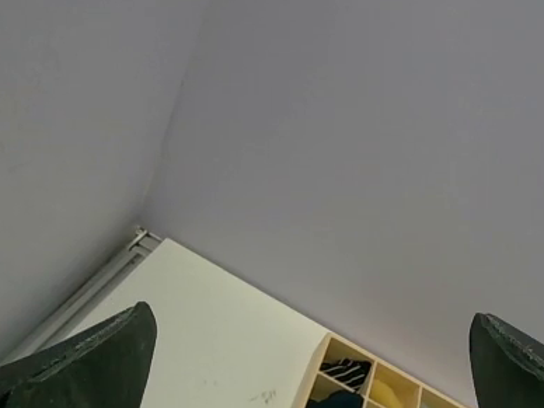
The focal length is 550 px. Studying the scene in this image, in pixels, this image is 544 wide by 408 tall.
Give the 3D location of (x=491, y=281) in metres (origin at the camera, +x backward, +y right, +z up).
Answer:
(-0.703, 0.294, -0.102)

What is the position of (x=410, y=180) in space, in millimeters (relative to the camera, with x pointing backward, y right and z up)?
(-685, 174, 30)

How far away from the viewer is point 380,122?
668mm

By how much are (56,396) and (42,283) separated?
1.965 ft

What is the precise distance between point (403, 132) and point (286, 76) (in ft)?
0.515

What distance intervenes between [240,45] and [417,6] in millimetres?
216

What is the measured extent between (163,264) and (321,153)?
0.290 metres

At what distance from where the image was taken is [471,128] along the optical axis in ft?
2.065

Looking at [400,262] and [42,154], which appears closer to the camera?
[42,154]

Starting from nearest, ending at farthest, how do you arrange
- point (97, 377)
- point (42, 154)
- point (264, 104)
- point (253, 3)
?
point (97, 377) < point (42, 154) < point (253, 3) < point (264, 104)

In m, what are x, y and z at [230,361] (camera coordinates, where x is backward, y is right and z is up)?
(-0.726, -0.055, -0.209)

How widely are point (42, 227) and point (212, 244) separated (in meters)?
0.300

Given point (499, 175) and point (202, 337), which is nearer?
point (499, 175)

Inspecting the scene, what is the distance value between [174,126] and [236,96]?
0.107 meters

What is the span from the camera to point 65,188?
0.587 meters

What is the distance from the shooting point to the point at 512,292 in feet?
2.294

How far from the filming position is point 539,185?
24.69 inches

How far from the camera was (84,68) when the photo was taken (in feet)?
1.668

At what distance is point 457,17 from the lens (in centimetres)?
58.7

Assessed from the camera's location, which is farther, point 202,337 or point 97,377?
point 202,337

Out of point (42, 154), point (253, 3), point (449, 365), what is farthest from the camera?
point (449, 365)

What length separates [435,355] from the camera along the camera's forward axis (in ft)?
2.590

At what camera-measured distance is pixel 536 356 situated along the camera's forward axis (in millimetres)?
99
